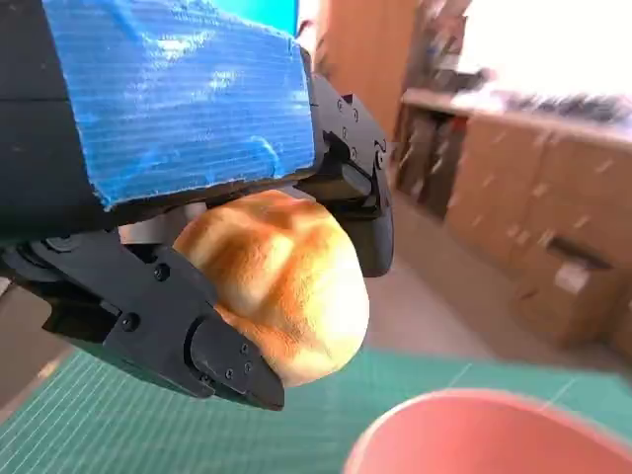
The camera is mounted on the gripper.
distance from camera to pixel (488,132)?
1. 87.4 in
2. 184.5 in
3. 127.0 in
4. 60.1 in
1
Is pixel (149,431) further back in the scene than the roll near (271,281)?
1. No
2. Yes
2
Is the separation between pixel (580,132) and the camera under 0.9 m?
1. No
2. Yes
1
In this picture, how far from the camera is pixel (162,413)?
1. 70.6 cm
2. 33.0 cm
2
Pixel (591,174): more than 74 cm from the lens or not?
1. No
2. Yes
2
